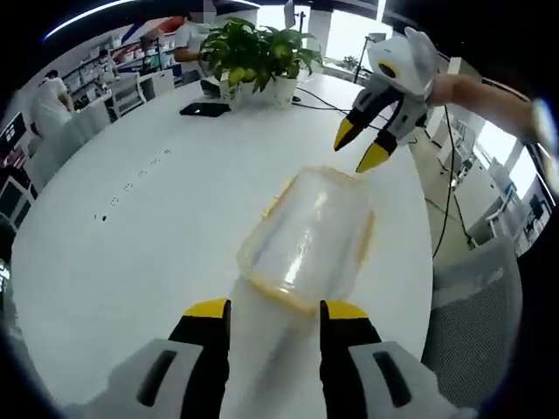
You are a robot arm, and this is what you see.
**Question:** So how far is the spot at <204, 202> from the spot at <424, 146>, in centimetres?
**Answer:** The distance is about 413.2 centimetres.

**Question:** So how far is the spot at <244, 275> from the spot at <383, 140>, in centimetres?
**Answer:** The distance is about 23.7 centimetres.

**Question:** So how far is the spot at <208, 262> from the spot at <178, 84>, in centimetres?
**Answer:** The distance is about 414.1 centimetres.

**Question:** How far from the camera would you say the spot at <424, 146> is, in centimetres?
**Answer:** Estimated at 262.6 centimetres.

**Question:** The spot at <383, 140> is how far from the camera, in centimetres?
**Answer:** Somewhere near 18.2 centimetres.

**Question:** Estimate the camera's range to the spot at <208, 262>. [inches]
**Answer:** Close to 8.7 inches.

